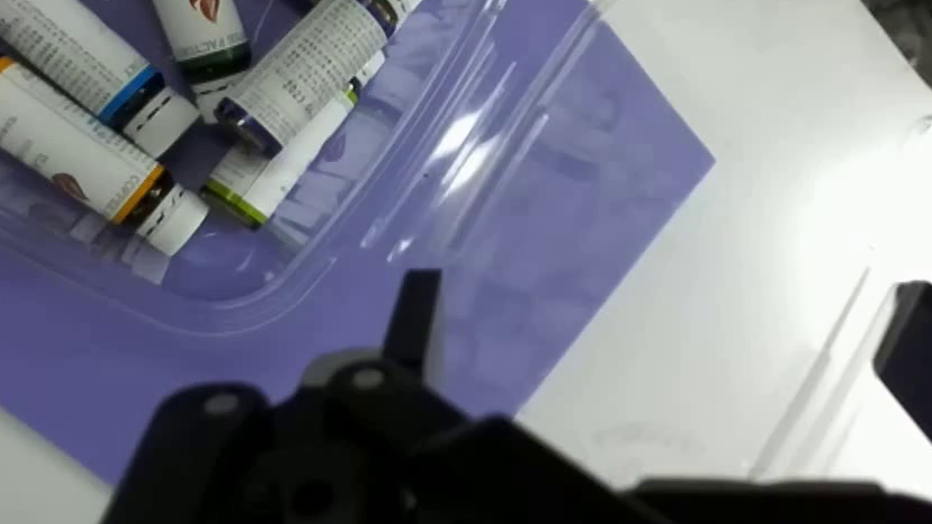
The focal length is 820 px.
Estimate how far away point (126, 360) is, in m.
0.281
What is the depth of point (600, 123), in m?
0.353
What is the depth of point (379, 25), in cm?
26.9
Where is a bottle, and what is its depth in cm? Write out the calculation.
Position in the image: (6, 102)
Opposite edges: (57, 186), (99, 124)
Span in pixels = √((99 − 57)² + (186 − 124)²) = 75 px
Actual span ≈ 2.3 cm
Distance from the camera = focal length × actual span ÷ span in pixels = 820 × 2.3 ÷ 75 = 25.1 cm
